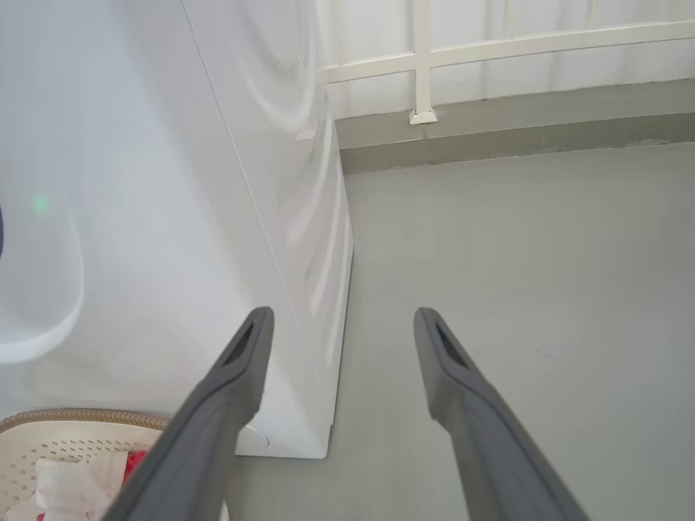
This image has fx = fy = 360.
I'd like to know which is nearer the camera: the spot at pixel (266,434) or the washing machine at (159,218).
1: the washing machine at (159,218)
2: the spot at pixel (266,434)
1
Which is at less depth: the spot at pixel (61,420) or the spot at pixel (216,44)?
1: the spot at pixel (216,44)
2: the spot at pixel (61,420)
1
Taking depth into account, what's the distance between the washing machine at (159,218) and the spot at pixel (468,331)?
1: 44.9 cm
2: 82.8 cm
1
